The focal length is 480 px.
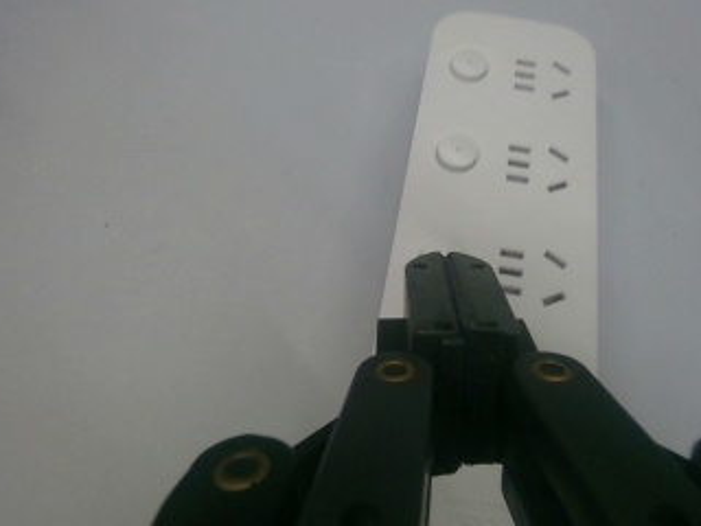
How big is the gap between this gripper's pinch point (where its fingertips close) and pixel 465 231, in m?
0.048

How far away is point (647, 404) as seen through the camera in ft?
0.523

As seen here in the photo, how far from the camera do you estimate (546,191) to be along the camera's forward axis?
0.516 feet

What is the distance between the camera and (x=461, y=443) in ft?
0.246

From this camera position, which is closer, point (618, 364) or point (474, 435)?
point (474, 435)

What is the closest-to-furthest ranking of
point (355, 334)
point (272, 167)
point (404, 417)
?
point (404, 417)
point (355, 334)
point (272, 167)

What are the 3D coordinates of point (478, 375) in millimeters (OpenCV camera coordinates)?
(21, 18, 75)

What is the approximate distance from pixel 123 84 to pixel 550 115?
186 mm

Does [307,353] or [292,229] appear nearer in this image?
[307,353]

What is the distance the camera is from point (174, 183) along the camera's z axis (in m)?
0.202

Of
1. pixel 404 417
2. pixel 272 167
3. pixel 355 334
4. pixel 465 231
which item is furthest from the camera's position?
pixel 272 167

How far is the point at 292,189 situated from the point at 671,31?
20.9 centimetres

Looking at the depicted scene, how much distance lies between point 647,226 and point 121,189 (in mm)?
216

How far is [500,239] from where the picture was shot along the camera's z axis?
151 mm

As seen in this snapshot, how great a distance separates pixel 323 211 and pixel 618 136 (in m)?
0.137

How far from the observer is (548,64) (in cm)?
18.0

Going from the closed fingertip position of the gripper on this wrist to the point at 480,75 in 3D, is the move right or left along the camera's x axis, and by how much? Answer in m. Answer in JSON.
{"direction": "right", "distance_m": 0.030}

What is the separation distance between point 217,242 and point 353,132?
2.93 inches

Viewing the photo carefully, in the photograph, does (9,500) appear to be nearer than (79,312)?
Yes

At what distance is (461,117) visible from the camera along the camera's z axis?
17.1cm

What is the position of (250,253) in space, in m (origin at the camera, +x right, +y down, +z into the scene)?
(-0.038, -0.004, 0.188)

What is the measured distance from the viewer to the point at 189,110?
0.713 ft

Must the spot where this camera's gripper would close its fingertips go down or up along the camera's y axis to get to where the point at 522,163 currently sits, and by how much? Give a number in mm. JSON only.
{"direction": "up", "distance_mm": 41}

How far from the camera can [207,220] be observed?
0.640ft

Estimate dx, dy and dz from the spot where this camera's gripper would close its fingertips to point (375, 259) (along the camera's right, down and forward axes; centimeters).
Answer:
(-0.9, -0.8, 7.4)

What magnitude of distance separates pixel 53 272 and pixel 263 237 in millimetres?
79

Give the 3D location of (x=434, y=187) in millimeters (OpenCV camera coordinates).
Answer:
(29, -26, 160)
